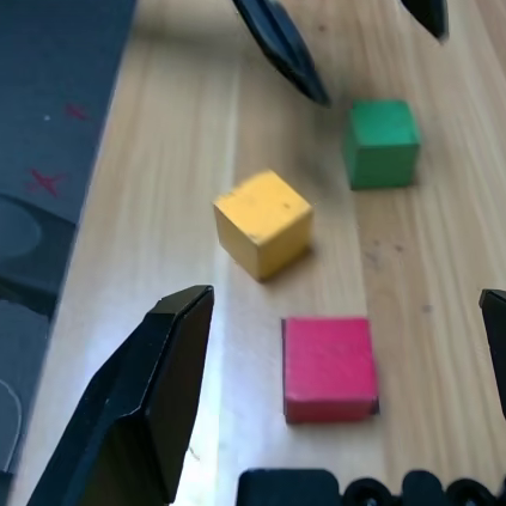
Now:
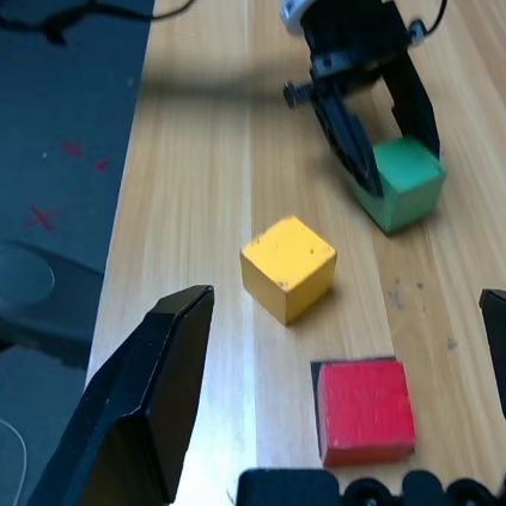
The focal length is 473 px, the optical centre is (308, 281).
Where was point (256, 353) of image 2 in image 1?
[227, 309]
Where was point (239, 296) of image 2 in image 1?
[214, 251]
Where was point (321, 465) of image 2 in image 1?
[286, 425]
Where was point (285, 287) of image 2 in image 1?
[256, 240]
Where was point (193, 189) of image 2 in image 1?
[175, 143]
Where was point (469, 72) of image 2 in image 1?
[470, 34]
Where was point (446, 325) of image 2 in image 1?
[423, 290]
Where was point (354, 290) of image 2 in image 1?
[332, 250]
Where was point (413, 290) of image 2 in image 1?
[391, 252]
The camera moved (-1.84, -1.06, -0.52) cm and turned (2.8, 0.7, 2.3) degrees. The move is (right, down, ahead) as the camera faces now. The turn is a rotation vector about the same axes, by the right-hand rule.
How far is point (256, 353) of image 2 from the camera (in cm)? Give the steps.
Same point in image 1: (227, 309)
Lens distortion: small
Corrected for the turn = (227, 309) rotated by (-2.8, -0.7, -2.3) degrees = (222, 336)
Parallax in x = 222 - 256 = -34 px
Pixels from centre = 222 - 308 = -86 px
Depth = (focal length × move right - pixels from centre × move ahead) / parallax = (473 × (-1.84) - (-86) × (-0.52)) / (-34) = (-870.32 - 44.72) / (-34) = -915.04 / (-34) = 26.9 cm
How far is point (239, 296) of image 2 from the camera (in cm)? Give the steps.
Same point in image 1: (214, 251)
Lens distortion: small
Corrected for the turn = (214, 251) rotated by (-2.8, -0.7, -2.3) degrees = (207, 278)
Parallax in x = 207 - 239 = -32 px
Pixels from centre = 207 - 308 = -101 px
Depth = (focal length × move right - pixels from centre × move ahead) / parallax = (473 × (-1.84) - (-101) × (-0.52)) / (-32) = (-870.32 - 52.52) / (-32) = -922.84 / (-32) = 28.8 cm
